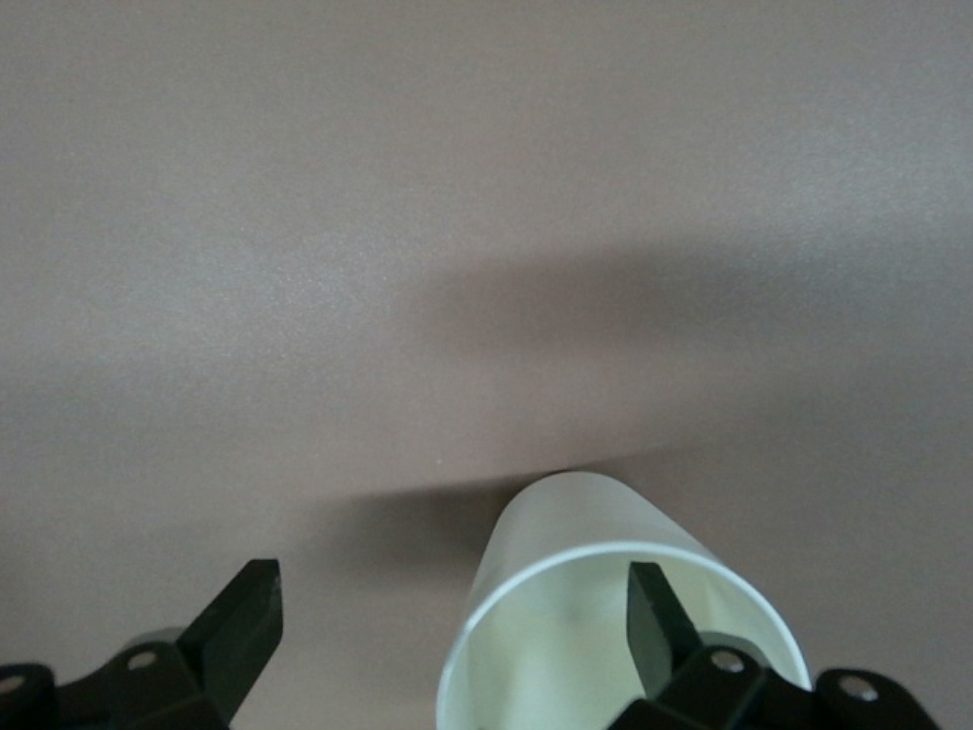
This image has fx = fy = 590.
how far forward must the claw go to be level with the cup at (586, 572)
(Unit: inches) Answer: 1.4 in.
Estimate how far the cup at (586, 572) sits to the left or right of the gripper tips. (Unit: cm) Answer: Right by 4.3 cm.
